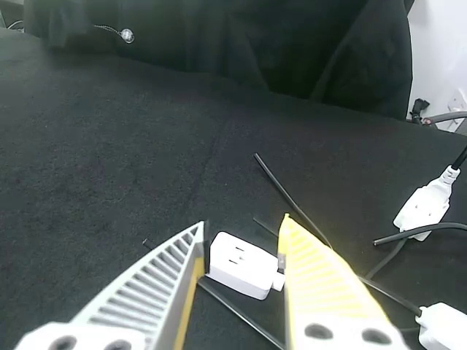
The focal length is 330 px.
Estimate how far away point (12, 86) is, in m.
0.37
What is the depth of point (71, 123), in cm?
33.9
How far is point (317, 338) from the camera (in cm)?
7.4
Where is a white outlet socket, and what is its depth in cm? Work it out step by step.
Position in the image: (238, 266)
Edge pixels: (235, 290), (255, 245)
Size in pixels = √((255 − 235)² + (290 − 245)²) = 49 px
Physical size ≈ 3.3 cm
Depth = focal length × physical size ÷ size in pixels = 330 × 3.3 ÷ 49 = 22.2 cm
